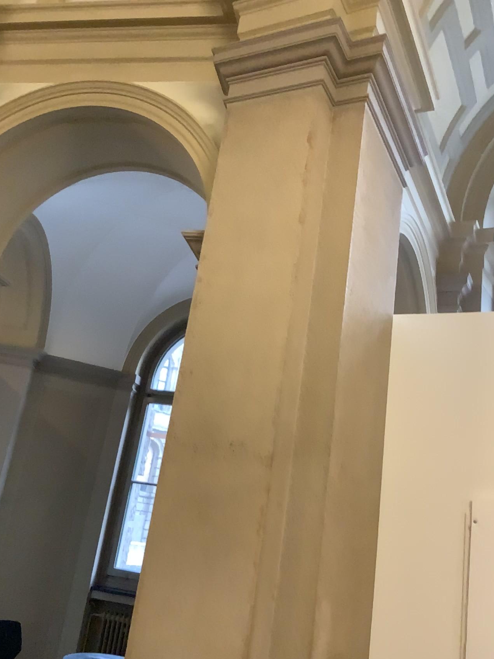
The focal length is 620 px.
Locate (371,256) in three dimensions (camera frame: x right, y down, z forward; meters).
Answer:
(0.68, -0.40, 3.40)

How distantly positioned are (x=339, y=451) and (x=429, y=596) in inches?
39.2

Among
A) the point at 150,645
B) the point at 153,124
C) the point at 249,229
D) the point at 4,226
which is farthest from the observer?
the point at 4,226

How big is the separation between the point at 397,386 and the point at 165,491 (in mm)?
1529

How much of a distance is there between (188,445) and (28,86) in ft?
8.64

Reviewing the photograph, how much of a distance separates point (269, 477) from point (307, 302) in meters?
0.81

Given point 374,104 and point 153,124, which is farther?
point 153,124

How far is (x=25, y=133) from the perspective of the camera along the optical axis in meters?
3.93

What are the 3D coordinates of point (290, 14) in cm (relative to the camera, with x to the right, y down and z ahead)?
(24, -174, 341)

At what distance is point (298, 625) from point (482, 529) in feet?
3.82

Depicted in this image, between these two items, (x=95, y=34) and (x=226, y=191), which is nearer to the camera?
(x=226, y=191)

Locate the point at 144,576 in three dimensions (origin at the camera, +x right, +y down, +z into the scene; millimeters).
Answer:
(-433, 1043, 2661)

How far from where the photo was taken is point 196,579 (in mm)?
2526

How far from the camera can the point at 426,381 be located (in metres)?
3.51

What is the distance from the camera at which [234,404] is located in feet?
8.91

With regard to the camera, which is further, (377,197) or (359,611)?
(377,197)

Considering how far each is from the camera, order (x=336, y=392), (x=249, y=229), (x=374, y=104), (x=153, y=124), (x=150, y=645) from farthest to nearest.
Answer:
(x=153, y=124) > (x=374, y=104) > (x=249, y=229) > (x=336, y=392) > (x=150, y=645)

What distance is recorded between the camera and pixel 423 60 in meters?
3.78

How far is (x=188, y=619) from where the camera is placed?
8.13ft

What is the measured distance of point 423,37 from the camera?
3.79 meters

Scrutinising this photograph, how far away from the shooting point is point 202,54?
3775mm

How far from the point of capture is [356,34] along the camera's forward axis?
10.9 feet

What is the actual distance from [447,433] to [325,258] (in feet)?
4.01
